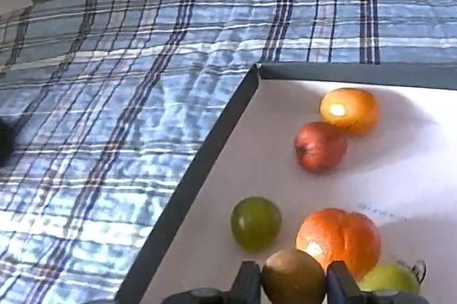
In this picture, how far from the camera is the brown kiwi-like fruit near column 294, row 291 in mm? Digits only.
126
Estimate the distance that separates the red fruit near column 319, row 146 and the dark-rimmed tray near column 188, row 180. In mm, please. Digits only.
80
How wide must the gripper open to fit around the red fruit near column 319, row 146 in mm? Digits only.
31
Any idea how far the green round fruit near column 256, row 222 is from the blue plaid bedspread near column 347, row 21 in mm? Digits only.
263
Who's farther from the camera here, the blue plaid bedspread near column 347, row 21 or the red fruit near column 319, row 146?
blue plaid bedspread
